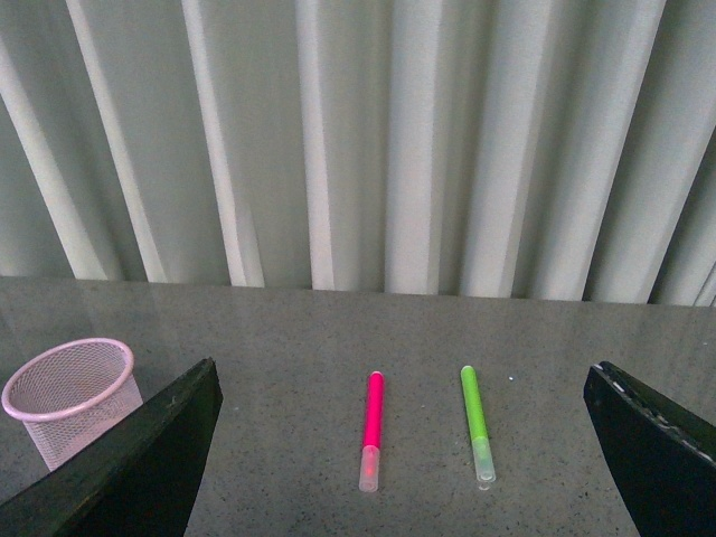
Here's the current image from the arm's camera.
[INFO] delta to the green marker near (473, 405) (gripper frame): right 0.104m, then down 0.260m, then forward 0.237m
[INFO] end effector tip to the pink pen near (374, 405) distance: 0.354m
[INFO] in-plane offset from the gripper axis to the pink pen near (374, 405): right 0.007m, then down 0.261m
